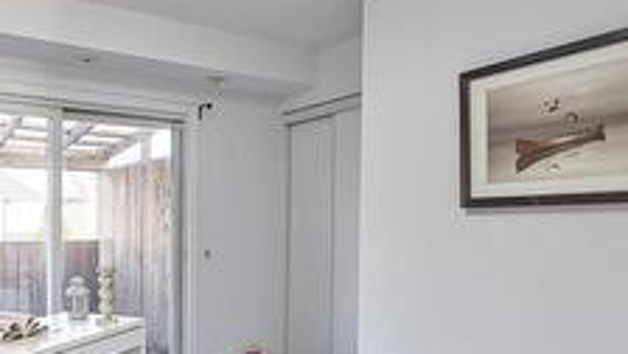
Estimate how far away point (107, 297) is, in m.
2.979
